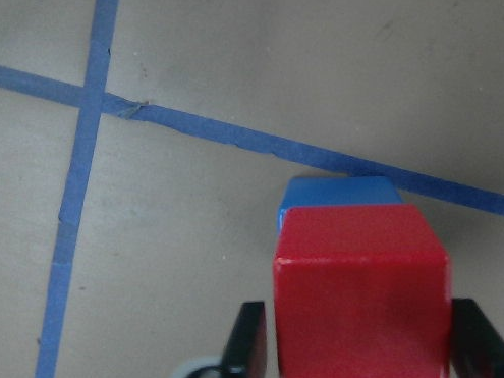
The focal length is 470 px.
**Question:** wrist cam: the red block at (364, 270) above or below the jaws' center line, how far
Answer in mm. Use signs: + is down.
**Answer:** -28

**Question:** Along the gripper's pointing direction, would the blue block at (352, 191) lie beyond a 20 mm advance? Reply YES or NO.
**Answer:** YES.

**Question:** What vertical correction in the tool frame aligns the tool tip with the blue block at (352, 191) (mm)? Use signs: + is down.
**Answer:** -37

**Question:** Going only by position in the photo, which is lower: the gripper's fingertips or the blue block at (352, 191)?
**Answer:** The gripper's fingertips.

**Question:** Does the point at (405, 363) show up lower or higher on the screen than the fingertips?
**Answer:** Lower.

